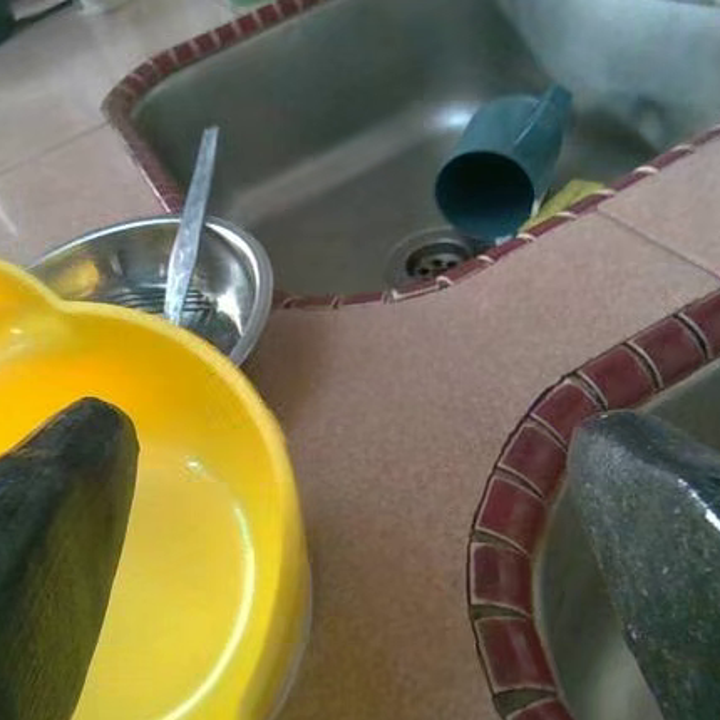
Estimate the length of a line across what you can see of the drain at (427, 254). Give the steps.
Real size ≈ 6.7 cm
Opposite edges: (388, 268), (469, 241)
Size in the image = √((469 − 388)² + (268 − 241)²) = 85 px
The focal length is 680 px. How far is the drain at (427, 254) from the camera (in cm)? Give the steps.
Distance = focal length × real size / size in the image = 680 × 6.7 / 85 = 53.6 cm
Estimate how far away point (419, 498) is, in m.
0.191
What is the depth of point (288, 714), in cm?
16.3
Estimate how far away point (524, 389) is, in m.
0.207
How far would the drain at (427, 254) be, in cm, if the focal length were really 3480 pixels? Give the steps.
Distance = focal length × real size / size in the image = 3480 × 6.7 / 85 = 274.3 cm
